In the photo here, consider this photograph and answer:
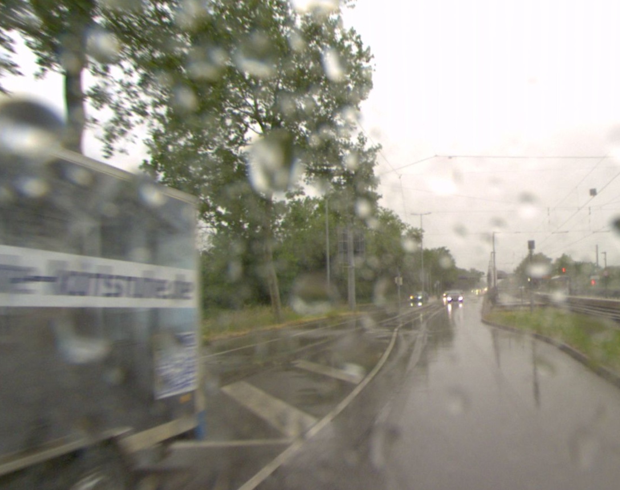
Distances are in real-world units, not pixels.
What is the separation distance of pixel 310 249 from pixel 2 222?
67345 millimetres

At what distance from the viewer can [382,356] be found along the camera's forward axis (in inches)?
533

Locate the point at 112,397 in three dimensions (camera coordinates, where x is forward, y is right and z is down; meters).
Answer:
(4.31, -1.35, 1.14)

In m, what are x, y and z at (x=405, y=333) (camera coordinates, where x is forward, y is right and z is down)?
(20.50, 3.96, 3.56)

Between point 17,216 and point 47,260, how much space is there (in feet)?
1.01

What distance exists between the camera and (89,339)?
4171 millimetres

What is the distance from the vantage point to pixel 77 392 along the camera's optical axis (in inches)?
158

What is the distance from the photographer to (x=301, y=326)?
25.5 meters

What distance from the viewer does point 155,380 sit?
477cm

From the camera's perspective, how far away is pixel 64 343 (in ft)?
13.1

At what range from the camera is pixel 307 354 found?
603 inches

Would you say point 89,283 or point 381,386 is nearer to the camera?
point 89,283

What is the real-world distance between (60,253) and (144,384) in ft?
4.07

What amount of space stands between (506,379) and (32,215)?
7.30 m

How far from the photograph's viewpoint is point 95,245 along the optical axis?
436 centimetres

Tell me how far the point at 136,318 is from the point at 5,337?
1100mm

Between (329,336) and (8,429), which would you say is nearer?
(8,429)

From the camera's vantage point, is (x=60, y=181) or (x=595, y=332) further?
(x=595, y=332)

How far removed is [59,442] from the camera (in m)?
3.85

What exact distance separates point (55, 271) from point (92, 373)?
755 millimetres

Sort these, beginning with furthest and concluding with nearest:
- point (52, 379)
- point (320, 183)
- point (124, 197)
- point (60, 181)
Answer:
point (320, 183) > point (124, 197) > point (60, 181) > point (52, 379)

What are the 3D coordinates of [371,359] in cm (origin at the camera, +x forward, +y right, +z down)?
(1343, 169, 297)

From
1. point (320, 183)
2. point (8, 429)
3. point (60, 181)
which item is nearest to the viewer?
point (8, 429)
